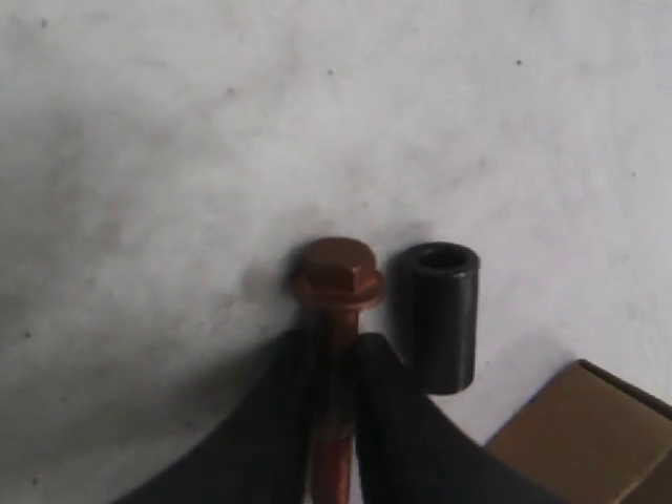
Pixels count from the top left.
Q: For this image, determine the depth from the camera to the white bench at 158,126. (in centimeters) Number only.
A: 8.6
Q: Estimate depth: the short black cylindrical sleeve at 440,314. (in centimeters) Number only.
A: 10.9
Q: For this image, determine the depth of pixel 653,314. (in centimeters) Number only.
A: 17.5
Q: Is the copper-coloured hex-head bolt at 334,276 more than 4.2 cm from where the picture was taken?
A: yep
